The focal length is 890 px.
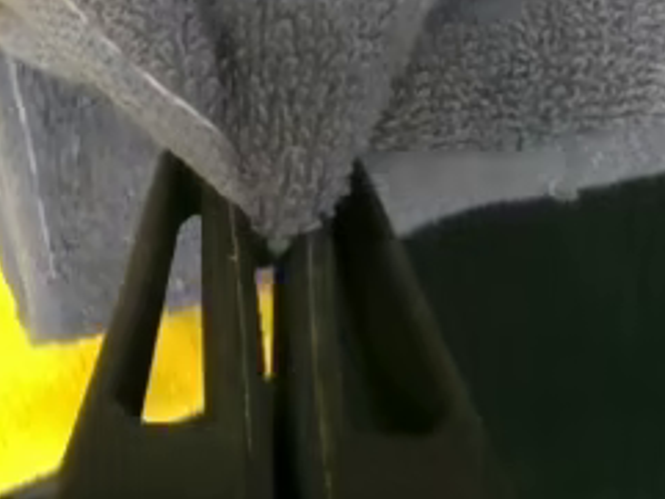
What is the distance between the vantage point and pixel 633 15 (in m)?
0.153

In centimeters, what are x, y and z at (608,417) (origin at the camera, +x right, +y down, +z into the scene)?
(6.6, 4.1, 23.5)

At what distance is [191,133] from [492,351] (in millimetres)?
138

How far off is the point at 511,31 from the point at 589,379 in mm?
111

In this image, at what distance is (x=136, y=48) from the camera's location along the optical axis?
102mm

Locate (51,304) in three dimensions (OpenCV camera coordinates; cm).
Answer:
(-5.4, 1.1, 16.5)

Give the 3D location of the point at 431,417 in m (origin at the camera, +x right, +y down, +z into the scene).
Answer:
(0.009, 0.015, 0.085)

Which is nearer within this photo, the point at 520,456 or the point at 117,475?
the point at 117,475

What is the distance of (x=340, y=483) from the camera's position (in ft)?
0.252

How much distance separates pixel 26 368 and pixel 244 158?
0.340 feet

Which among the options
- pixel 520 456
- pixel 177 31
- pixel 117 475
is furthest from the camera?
pixel 520 456

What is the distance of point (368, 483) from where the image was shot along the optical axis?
0.254 feet

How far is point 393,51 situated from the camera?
0.381ft

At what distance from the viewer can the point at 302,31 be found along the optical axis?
108 mm

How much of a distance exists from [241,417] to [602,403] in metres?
0.172

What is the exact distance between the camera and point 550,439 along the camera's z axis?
23.0cm

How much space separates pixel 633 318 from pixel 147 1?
0.543 ft

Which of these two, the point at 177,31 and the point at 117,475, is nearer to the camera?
the point at 117,475

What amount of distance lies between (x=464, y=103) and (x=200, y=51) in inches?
2.20

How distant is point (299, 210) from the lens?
9.6cm

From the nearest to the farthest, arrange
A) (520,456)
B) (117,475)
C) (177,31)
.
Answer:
(117,475), (177,31), (520,456)

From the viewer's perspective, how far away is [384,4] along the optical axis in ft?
0.381
